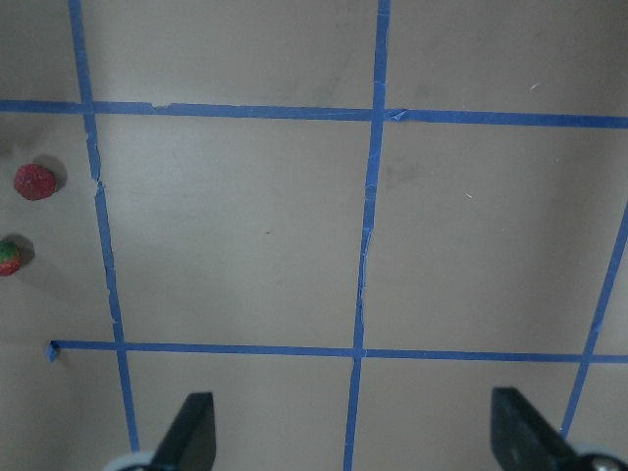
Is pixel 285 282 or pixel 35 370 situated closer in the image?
pixel 285 282

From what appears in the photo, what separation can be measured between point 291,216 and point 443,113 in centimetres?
15.6

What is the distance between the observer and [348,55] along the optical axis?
14.32 inches

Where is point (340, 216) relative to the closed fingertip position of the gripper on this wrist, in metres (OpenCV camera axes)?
(0.011, -0.077, 0.252)

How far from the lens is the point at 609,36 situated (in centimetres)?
35.7

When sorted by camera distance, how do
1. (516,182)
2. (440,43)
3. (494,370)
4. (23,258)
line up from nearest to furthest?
1. (440,43)
2. (516,182)
3. (23,258)
4. (494,370)

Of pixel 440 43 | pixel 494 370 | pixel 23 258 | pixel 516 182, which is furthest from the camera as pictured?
pixel 494 370

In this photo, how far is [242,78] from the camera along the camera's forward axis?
37.1 centimetres

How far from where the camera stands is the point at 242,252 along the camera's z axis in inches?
16.77

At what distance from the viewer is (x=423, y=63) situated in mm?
366

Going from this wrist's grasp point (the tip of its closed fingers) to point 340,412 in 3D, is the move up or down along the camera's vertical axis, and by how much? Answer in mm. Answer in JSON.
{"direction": "down", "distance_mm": 132}

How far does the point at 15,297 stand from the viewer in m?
0.445

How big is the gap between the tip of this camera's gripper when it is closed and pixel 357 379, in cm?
33.1

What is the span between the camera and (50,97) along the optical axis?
0.377m

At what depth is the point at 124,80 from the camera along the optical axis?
0.372m

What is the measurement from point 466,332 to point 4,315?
0.461 meters

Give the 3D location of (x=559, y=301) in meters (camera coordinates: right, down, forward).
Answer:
(0.237, 0.063, 0.443)

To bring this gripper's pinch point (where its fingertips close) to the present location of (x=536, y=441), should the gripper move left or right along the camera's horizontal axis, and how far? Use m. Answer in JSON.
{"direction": "right", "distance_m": 0.044}

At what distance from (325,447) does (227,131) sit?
1.181 feet

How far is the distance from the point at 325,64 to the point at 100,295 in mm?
302

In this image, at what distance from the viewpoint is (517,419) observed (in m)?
0.126

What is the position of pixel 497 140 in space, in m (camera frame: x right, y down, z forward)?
(0.154, -0.082, 0.387)

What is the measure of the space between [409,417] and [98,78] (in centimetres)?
44.7

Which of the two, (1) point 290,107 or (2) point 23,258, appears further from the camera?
(2) point 23,258

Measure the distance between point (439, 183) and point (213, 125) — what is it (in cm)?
20.1

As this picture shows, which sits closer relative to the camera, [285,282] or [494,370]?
[285,282]

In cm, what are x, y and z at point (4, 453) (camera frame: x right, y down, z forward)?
(-35.8, 24.9, 52.0)
